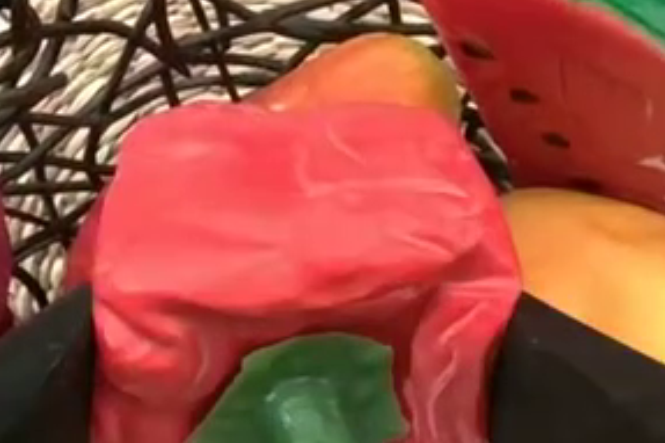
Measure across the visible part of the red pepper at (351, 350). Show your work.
Actual span ≈ 4.6 cm
Edges: (100, 350), (490, 350)
Span in the image = 490 - 100 = 390 px
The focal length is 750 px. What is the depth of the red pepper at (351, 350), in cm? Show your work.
Depth = focal length · actual span / span in the image = 750 · 4.6 / 390 = 8.8 cm
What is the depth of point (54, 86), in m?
0.229
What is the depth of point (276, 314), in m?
0.086
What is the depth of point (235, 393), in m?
0.089
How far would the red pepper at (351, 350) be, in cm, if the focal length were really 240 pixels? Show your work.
Depth = focal length · actual span / span in the image = 240 · 4.6 / 390 = 2.8 cm
